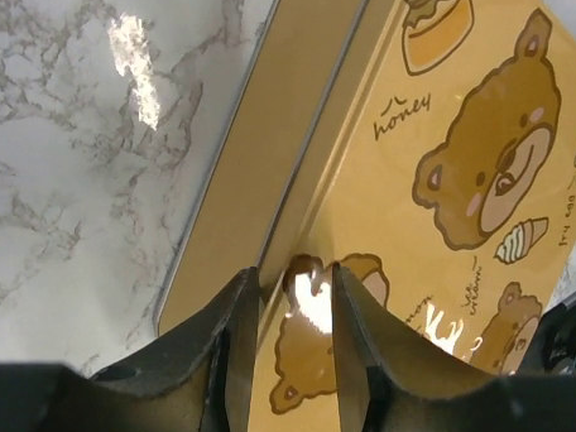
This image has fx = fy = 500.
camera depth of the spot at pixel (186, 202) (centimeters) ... 19.1
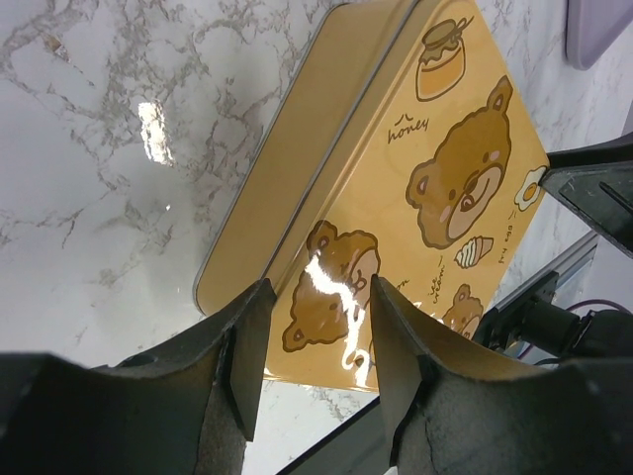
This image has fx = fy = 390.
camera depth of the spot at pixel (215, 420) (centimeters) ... 7.5
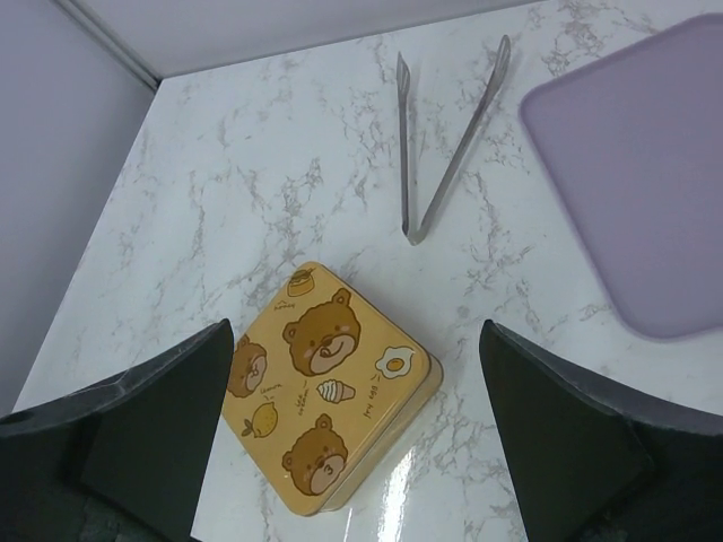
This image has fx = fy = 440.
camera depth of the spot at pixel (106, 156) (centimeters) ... 85.0
